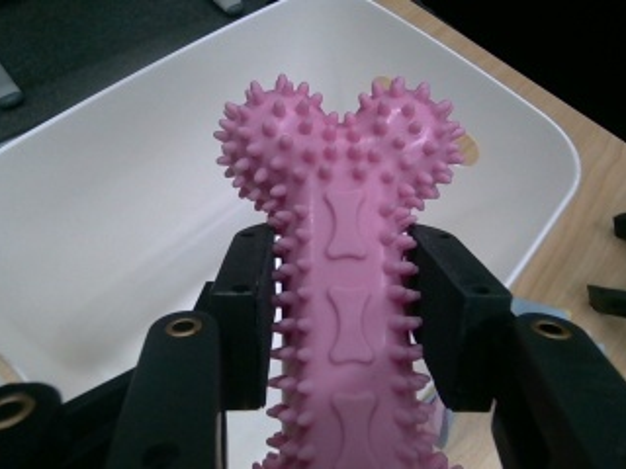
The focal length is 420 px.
> In this photo, does point <114, 59> lie less than 63 in from the point the shot was taken from?
yes
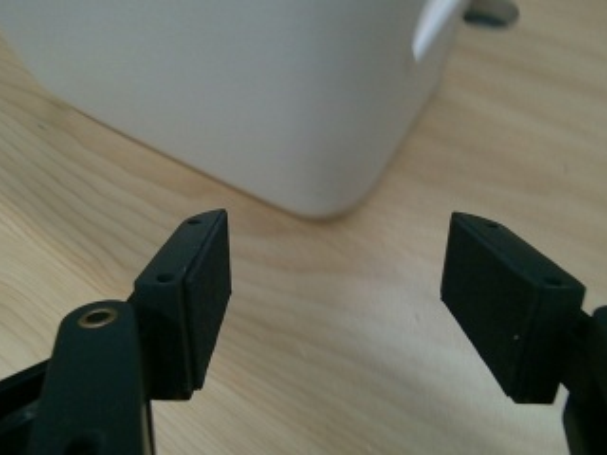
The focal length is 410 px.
> In this photo, does point <306, 374> lie less than 3 in from the point the shot was taken from?
no
